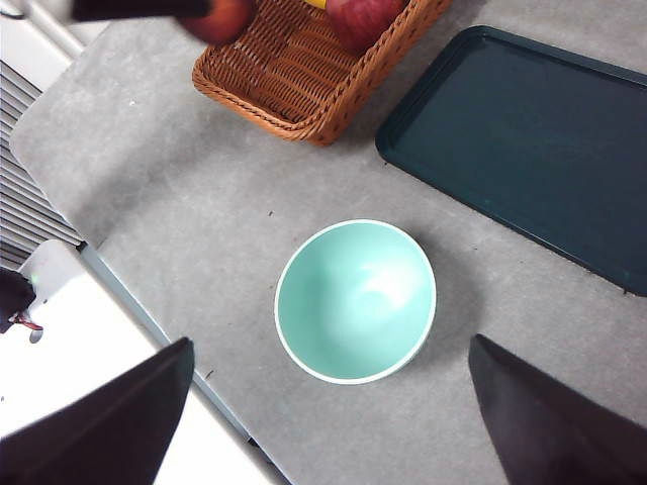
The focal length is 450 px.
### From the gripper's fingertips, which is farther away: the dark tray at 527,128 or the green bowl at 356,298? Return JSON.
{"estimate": "dark tray"}

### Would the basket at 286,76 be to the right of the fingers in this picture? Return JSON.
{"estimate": false}

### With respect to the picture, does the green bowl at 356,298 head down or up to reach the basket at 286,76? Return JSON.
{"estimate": "up"}

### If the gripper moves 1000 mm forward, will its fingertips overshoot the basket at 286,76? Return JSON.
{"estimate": true}

